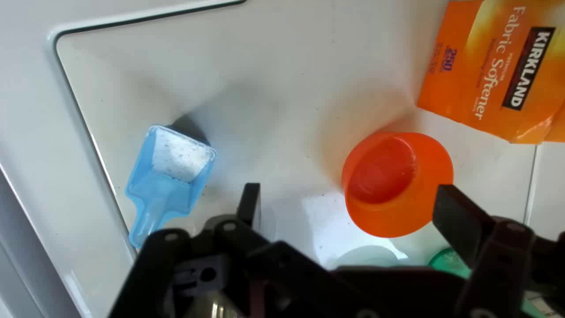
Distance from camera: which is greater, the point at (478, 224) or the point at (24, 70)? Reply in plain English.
The point at (24, 70) is the more distant one.
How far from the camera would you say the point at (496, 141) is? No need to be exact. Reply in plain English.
Depth: 39 centimetres.
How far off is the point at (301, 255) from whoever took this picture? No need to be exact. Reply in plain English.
The camera is 9 centimetres from the point at (301, 255).
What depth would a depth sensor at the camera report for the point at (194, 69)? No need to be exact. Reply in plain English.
It's 31 centimetres away.
